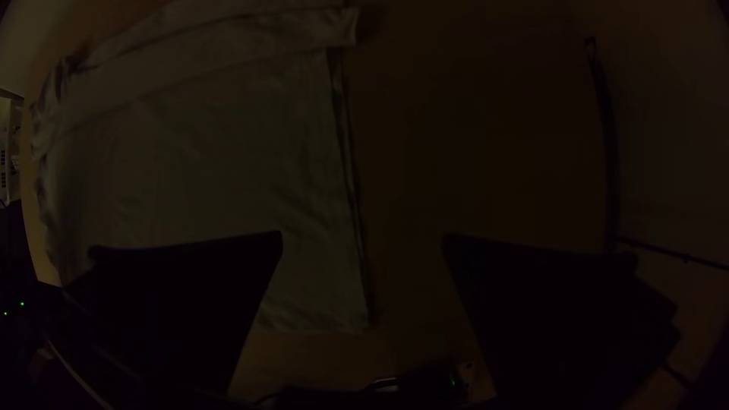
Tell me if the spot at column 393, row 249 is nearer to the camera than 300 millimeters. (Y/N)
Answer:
Y
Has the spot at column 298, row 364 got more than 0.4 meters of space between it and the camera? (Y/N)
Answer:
N
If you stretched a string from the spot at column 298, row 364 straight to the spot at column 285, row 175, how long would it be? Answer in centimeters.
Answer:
19.5 centimeters
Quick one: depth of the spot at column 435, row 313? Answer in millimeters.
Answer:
213 millimeters
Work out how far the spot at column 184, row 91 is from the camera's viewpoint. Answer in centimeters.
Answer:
19.7 centimeters
